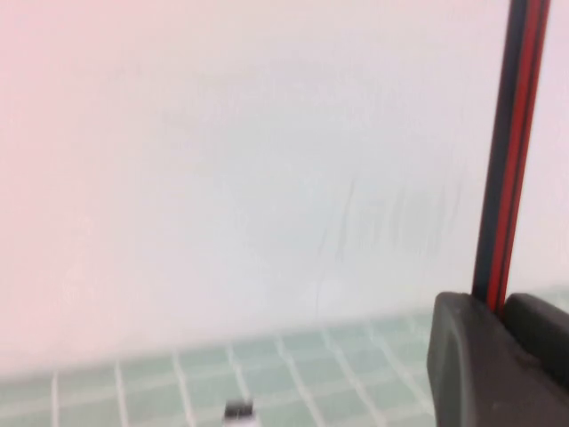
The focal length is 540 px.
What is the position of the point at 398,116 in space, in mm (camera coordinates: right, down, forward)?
(106, -92, 478)

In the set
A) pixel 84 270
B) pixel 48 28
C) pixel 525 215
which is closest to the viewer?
pixel 48 28

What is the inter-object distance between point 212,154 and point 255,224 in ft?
0.244

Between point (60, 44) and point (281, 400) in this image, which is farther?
point (281, 400)

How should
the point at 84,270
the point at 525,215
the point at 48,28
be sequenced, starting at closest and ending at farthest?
the point at 48,28
the point at 84,270
the point at 525,215

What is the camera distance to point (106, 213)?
418 millimetres

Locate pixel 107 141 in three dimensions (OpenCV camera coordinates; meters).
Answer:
(-0.127, -0.058, 0.399)

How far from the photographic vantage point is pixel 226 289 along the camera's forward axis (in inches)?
18.82

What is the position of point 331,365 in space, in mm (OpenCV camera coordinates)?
(46, 130, 482)

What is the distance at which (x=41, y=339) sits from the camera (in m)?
0.433

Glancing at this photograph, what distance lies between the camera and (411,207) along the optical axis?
519 mm

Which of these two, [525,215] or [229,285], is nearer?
[229,285]

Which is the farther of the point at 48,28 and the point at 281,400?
the point at 281,400

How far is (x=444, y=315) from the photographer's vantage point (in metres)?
0.109

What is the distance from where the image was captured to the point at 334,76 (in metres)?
0.445

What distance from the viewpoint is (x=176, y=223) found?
0.441 meters

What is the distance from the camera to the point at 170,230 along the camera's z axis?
1.446 feet

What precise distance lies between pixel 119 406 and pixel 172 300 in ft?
0.306

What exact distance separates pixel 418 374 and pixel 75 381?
0.291m

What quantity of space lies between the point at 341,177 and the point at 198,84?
0.152 metres

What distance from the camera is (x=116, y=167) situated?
407 mm

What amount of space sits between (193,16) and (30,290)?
0.789 feet

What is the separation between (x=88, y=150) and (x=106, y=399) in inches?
7.52
